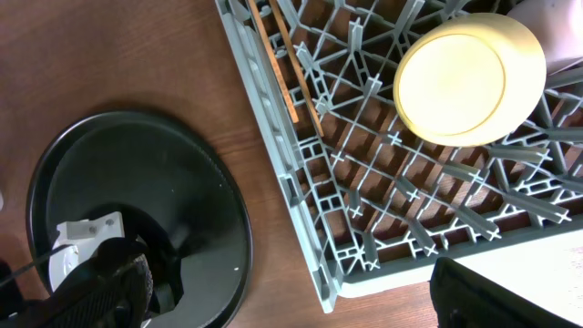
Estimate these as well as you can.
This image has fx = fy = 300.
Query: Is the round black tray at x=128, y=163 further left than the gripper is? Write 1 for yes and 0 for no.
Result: 1
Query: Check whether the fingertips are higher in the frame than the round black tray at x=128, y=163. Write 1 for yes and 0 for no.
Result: 0
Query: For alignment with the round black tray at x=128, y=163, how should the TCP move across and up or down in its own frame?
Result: left by 0.232 metres / down by 0.105 metres
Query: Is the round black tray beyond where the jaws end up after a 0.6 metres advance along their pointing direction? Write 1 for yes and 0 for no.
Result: 0
